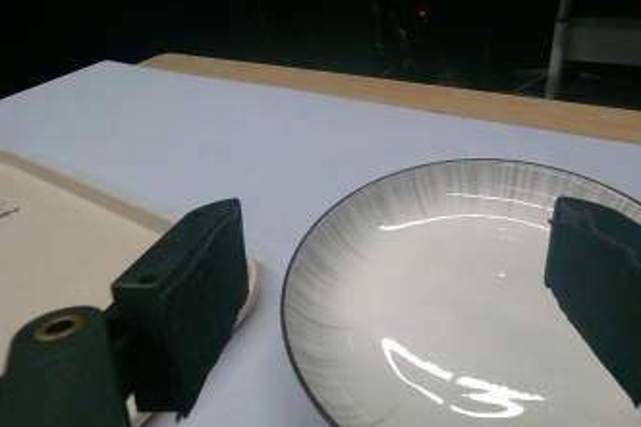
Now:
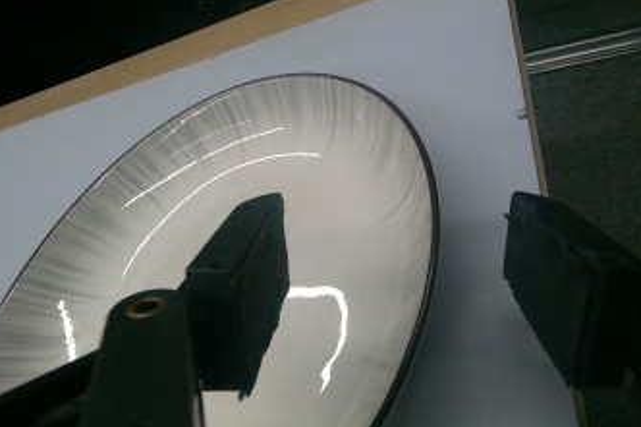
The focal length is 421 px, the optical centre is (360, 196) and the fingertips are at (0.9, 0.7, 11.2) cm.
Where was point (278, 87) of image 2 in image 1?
[571, 181]
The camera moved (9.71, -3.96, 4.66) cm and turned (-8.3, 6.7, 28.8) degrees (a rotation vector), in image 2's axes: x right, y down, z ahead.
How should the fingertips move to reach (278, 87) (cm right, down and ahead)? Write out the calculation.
In image 1: (571, 181)
Lens distortion: small
Corrected for the turn = (571, 181) rotated by (8.3, -6.7, -28.8) degrees = (473, 37)
Disparity in x = 473 − 278 = 195 px
Pixels from centre = 473 − 360 = 113 px
Depth = (focal length × move right − pixels from centre × move ahead) / disparity = (421 × 9.71 − 113 × 4.66) / 195 = (4087.91 − 526.58) / 195 = 3561.33 / 195 = 18.3 cm
Right of the camera = (x − centre x) × depth / focal length = (278 − 360) × 18.3 / 421 = -3.6 cm
Down from the camera = (y − centre y) × depth / focal length = (87 − 196) × 18.3 / 421 = -4.7 cm
Offset = (right, down, depth) − fingertips = (-3.6, -4.7, 18.3) − (0.9, 0.7, 11.2) = (-4.5, -5.4, 7.1) cm
Between the fingers? no
